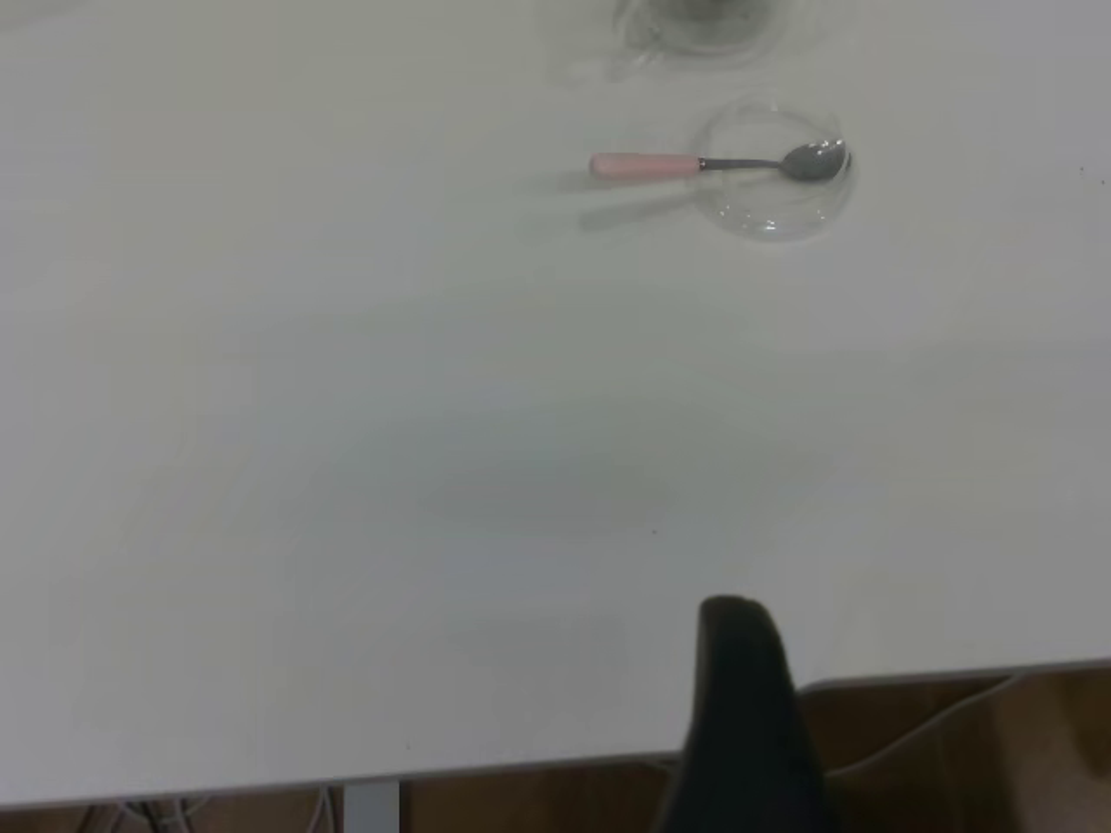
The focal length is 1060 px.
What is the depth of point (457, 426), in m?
0.517
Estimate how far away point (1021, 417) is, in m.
0.515
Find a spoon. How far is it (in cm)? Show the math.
Position in the image: (811, 163)
Endpoints: (592, 174), (844, 159)
Size in the image = √((844 - 592)² + (174 - 159)²) = 252 px
True size ≈ 13.8 cm
Distance = focal length × true size / size in the image = 1060 × 13.8 / 252 = 58.0 cm
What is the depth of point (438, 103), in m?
0.604
